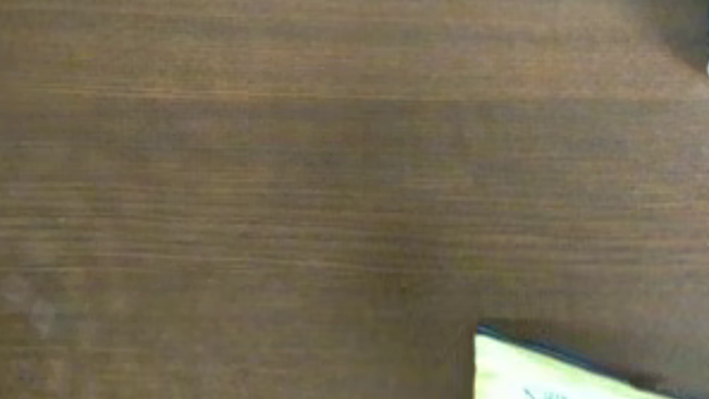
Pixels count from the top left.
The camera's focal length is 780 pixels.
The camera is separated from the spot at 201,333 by 43.4cm.
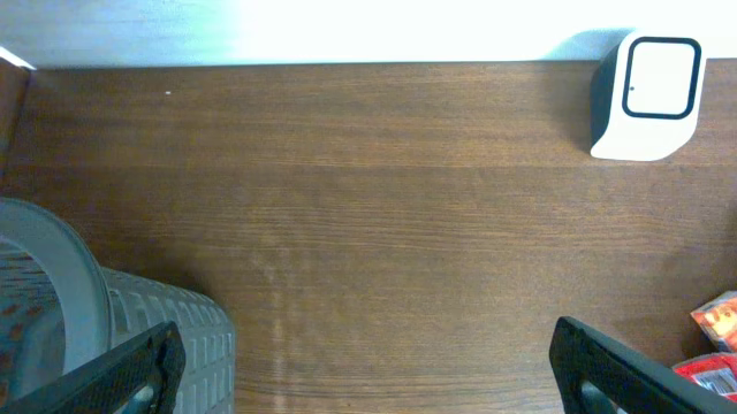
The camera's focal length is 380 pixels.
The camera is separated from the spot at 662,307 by 41.7cm.
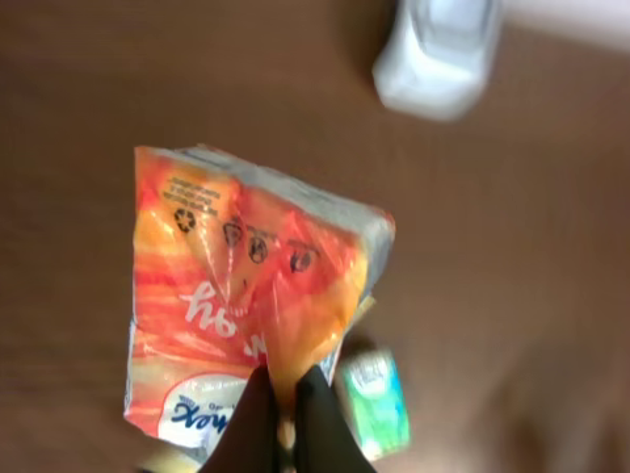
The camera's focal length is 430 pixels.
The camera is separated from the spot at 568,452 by 43.9cm.
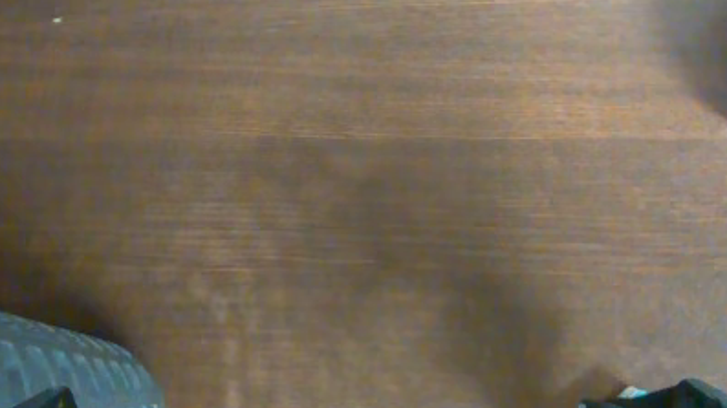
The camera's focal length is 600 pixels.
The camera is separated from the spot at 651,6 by 48.4cm.
